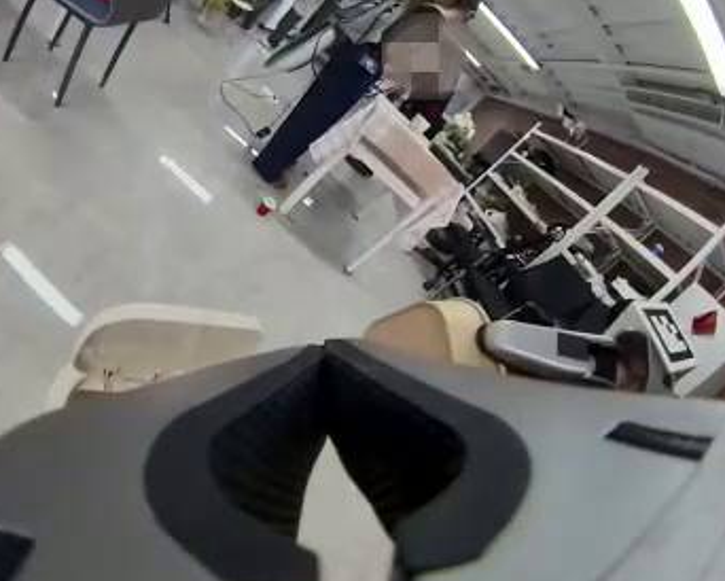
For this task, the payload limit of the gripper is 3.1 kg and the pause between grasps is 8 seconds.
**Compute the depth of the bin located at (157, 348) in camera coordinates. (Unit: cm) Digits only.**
30.6

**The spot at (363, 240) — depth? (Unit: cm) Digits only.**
218.0

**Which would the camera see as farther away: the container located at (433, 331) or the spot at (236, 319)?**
spot at (236, 319)

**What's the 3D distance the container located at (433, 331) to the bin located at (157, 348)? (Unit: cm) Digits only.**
27.0

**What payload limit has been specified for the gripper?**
3.1 kg

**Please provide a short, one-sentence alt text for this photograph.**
A tilted view past a grey and black gripper shows a workspace with a pale floor, a white table and metal shelving.

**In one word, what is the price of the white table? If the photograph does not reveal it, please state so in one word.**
Unknown

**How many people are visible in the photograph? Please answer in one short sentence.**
There is one person visible in the photograph.

